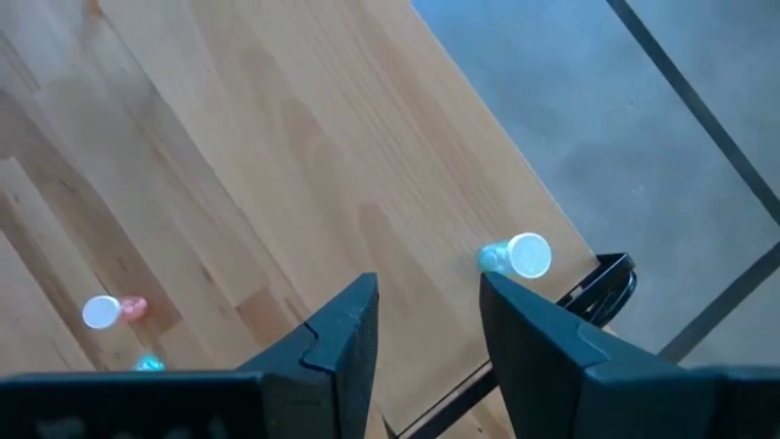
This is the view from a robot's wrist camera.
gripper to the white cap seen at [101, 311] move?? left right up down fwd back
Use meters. Left 0.253 metres / down 0.125 metres / forward 0.177 metres.
